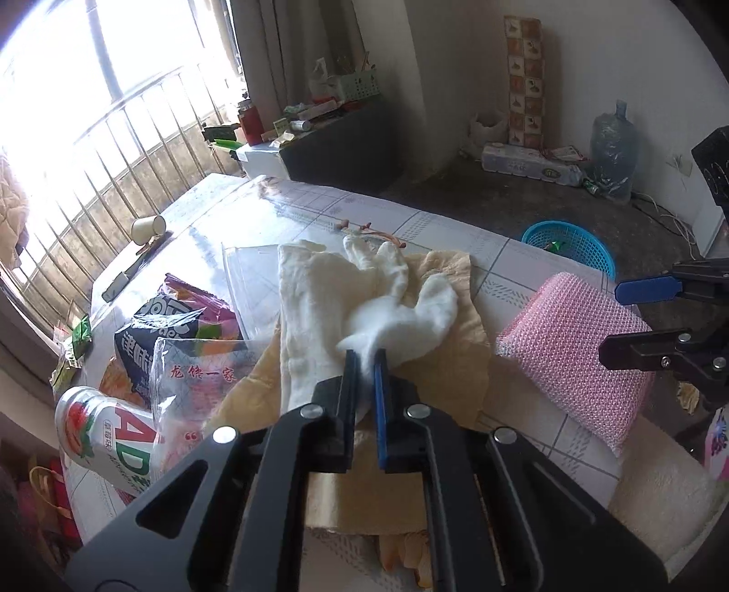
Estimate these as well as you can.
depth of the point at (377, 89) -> Roughly 99.4 cm.
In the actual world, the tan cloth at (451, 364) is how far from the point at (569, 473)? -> Roughly 10.5 cm.
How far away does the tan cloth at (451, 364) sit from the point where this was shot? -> It's roughly 14.5 cm from the lens.
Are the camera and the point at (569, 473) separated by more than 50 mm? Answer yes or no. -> yes
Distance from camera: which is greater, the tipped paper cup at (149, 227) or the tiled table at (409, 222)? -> The tipped paper cup is further.
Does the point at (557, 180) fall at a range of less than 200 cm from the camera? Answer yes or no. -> yes
